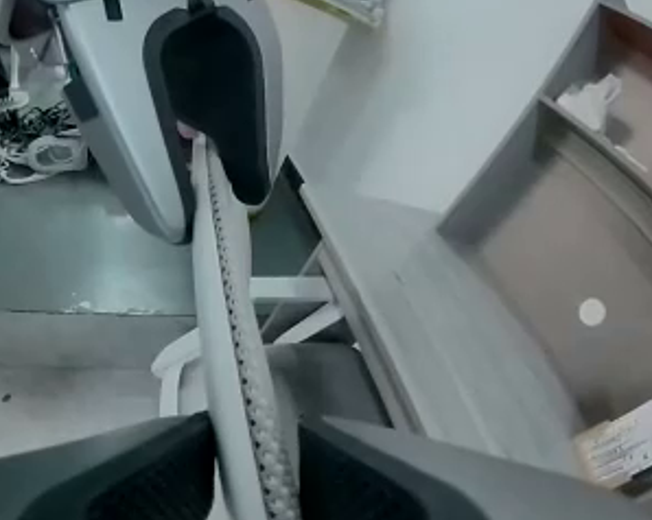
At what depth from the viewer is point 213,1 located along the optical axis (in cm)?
10.8

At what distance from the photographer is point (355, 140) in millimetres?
1136

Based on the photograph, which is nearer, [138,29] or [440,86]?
[138,29]

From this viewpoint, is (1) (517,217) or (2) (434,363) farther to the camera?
(1) (517,217)

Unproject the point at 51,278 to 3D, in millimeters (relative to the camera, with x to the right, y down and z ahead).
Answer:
(-649, 49, 619)

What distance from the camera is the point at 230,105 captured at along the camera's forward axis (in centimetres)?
14.1

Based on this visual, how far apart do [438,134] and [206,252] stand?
2.947 feet

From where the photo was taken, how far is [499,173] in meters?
0.66

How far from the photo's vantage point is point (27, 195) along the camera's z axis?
712 mm

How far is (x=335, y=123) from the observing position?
121.7 centimetres

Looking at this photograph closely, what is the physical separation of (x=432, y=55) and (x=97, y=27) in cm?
102.2

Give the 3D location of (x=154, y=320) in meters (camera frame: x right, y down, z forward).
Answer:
(-0.410, 0.150, 0.720)

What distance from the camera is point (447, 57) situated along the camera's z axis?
83.1 centimetres

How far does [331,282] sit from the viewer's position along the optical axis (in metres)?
0.56

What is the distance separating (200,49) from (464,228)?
724 mm

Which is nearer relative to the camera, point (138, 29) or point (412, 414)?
point (138, 29)

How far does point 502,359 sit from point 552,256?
277mm

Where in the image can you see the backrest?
(235, 350)
